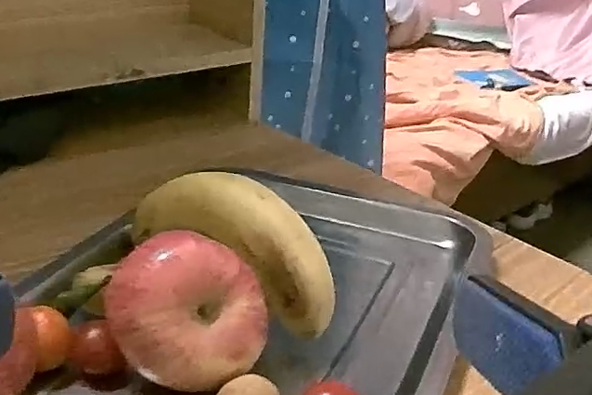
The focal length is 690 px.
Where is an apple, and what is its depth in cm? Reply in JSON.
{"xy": [182, 306], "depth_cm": 26.3}
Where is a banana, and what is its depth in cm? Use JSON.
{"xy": [228, 209], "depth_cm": 32.7}
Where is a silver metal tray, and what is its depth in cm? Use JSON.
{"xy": [399, 264], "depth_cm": 38.7}
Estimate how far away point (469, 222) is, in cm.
43.1
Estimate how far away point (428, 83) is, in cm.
178.5
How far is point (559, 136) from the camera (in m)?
1.688
